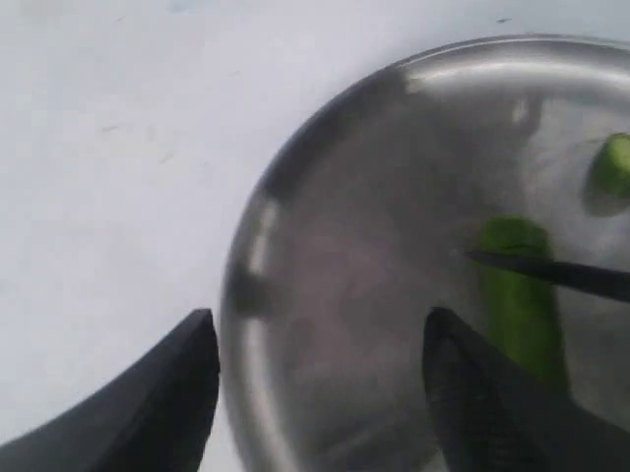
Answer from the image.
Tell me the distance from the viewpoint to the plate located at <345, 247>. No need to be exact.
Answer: The depth is 21 cm.
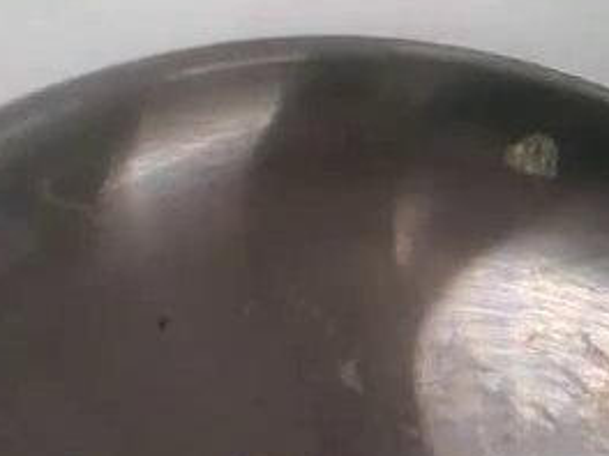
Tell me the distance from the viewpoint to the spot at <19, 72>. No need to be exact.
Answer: The depth is 13 cm.
